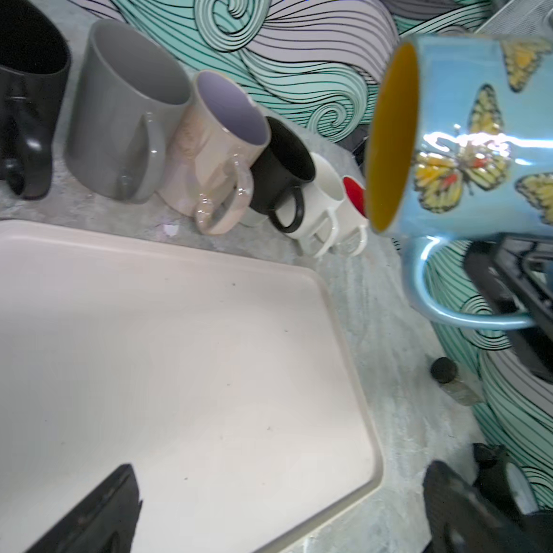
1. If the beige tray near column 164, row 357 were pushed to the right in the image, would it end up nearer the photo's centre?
yes
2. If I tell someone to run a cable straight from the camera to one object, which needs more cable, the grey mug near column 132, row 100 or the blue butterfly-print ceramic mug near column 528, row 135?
the grey mug
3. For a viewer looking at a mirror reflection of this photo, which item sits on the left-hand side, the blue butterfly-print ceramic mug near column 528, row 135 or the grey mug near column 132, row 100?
the blue butterfly-print ceramic mug
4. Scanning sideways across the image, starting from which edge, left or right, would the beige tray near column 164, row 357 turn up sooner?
left
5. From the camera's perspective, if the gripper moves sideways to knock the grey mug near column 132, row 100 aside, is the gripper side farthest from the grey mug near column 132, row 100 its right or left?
right
